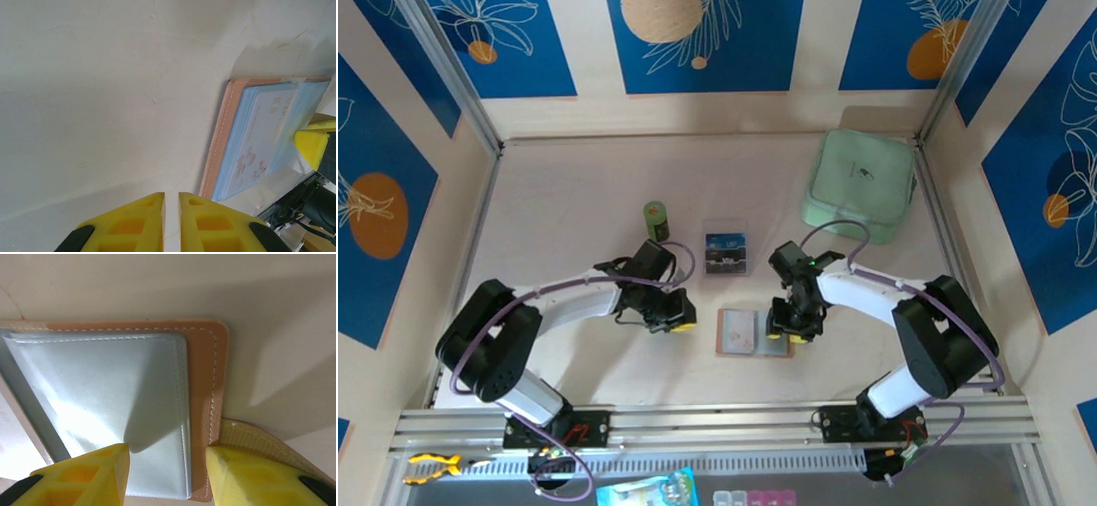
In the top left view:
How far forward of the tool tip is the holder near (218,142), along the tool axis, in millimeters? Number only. 53
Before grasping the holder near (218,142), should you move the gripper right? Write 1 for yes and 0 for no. 1
